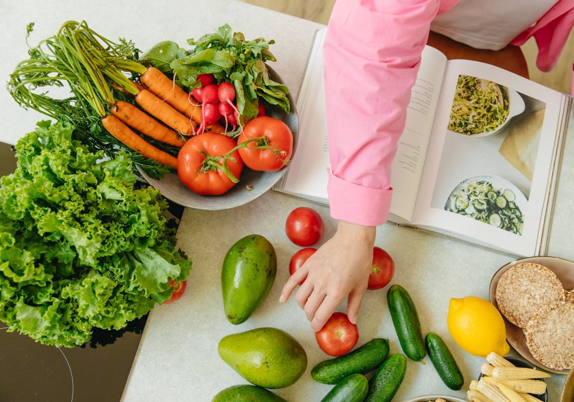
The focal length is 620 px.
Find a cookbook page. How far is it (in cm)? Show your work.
Pixel: (491, 157)
Opposite edges: (482, 243), (496, 67)
Span in the image = sqrt((496 - 482)^2 + (243 - 67)^2) = 177 px
True span: about 26.3 cm
Distance = focal length * true span / span in the image = 620 * 26.3 / 177 = 92.1 cm
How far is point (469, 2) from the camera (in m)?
0.921
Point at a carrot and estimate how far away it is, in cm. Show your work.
Pixel: (174, 95)
Opposite edges: (144, 72), (223, 132)
Span in the image = sqrt((223 - 144)^2 + (132 - 72)^2) = 99 px
True span: about 13.3 cm
Distance = focal length * true span / span in the image = 620 * 13.3 / 99 = 83.3 cm
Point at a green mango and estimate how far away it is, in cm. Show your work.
Pixel: (247, 276)
Opposite edges: (233, 322), (259, 235)
Span in the image = sqrt((259 - 233)^2 + (322 - 235)^2) = 91 px
True span: about 12.3 cm
Distance = focal length * true span / span in the image = 620 * 12.3 / 91 = 83.8 cm
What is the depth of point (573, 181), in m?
0.940
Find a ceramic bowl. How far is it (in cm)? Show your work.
Pixel: (240, 189)
Opposite edges: (180, 204), (297, 132)
Span in the image = sqrt((297 - 180)^2 + (204 - 132)^2) = 137 px
True span: about 18.8 cm
Distance = focal length * true span / span in the image = 620 * 18.8 / 137 = 85.1 cm
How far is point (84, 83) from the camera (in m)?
0.774
